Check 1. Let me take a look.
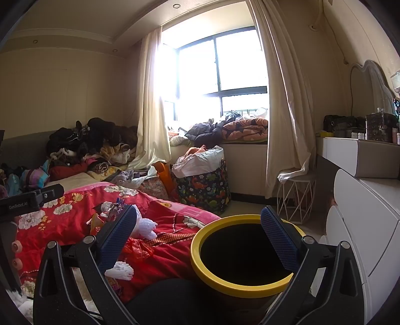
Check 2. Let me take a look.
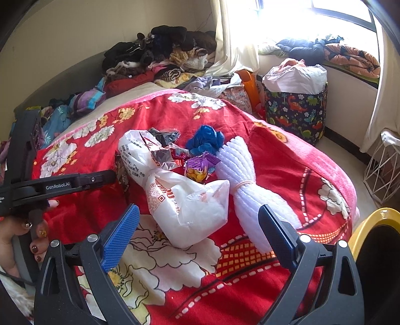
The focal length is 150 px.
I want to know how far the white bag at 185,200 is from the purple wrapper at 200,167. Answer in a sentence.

The vector from the white bag at 185,200 to the purple wrapper at 200,167 has a length of 4 centimeters.

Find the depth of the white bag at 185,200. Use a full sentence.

The distance from the camera to the white bag at 185,200 comes out to 12 centimeters.

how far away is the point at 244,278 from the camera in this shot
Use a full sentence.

The distance from the camera to the point at 244,278 comes out to 11 centimeters.

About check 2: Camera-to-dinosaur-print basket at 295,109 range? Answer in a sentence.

As far as I can tell, the dinosaur-print basket at 295,109 is 83 centimeters from the camera.

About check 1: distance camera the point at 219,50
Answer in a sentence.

The point at 219,50 has a depth from the camera of 209 centimeters.

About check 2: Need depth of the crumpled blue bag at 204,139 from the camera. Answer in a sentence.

The crumpled blue bag at 204,139 sits 23 centimeters from the camera.

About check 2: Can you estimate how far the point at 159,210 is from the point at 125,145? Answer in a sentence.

Measured in 3D, the distance from the point at 125,145 to the point at 159,210 is 10 centimeters.

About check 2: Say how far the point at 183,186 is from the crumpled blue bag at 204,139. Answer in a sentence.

Measured in 3D, the distance from the point at 183,186 to the crumpled blue bag at 204,139 is 12 centimeters.

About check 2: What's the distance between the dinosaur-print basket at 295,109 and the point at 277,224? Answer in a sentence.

The straight-line distance between the dinosaur-print basket at 295,109 and the point at 277,224 is 104 centimeters.

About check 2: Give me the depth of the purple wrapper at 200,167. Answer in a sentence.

The purple wrapper at 200,167 has a depth from the camera of 14 centimeters.

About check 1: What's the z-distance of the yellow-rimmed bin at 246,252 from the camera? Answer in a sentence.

Seen from the camera, the yellow-rimmed bin at 246,252 lies at a depth of 39 centimeters.

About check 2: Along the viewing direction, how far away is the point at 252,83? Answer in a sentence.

The point at 252,83 appears at a camera distance of 131 centimeters.

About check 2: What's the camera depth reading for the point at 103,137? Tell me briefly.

The point at 103,137 is at a depth of 38 centimeters.

